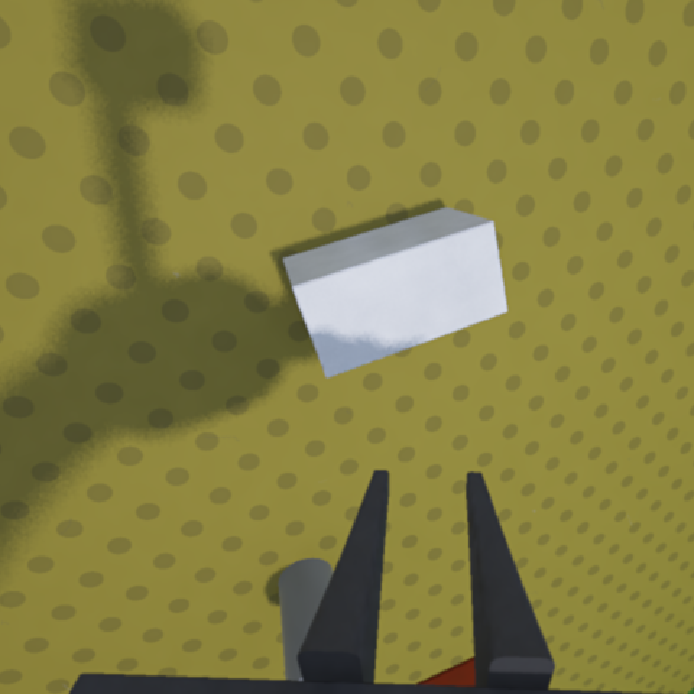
Prompt: Compute the lateral displacement of the box at x=398, y=286 from the center of the fingertips. Reply in plain English.
Response: For the fingers to line up with the box at x=398, y=286, the hand should shift 1.5 centimeters left.

Prompt: Before grasping the surface at x=317, y=573, what lateral and vertical alignment move is needed? Reply in plain English.
Response: The in-plane displacement between the gripper axis and the surface at x=317, y=573 amounts to 7.4 centimeters left and 18.7 centimeters down.

Prompt: Report the depth value at the surface at x=500, y=75. Reply in plain English.
Response: The camera sees the surface at x=500, y=75 at a depth of 24.8 centimeters.

Prompt: Left or right: where is the surface at x=500, y=75 relative to the jaws? Reply in plain English.
Response: To line up with the surface at x=500, y=75, the gripper must shift right.

Prompt: Moving forward 3 centimeters along where it's aimed, does the hand stay short of the cylinder? (yes/no)
Response: Yes

